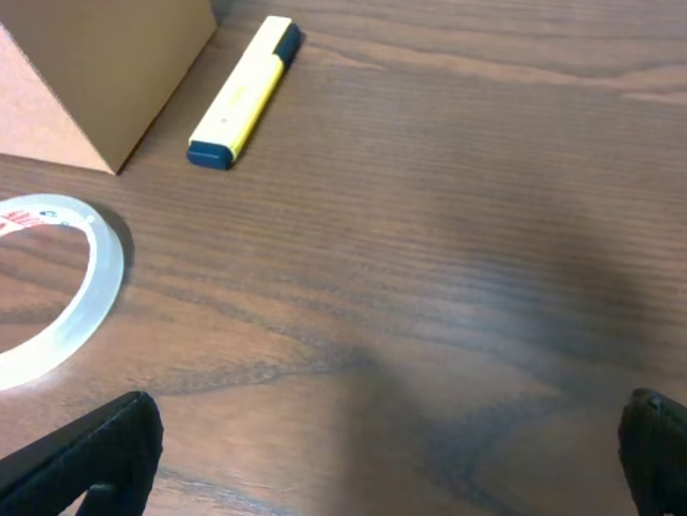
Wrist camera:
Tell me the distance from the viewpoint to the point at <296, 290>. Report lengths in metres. 0.214 m, roughly.
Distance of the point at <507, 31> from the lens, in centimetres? 29.1 cm, roughly.
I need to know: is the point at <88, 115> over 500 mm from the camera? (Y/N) N
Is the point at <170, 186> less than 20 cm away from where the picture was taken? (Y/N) N
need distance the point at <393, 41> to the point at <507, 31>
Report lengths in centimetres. The distance is about 7.3 cm.
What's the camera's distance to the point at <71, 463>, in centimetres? It's roughly 7.5 cm from the lens.
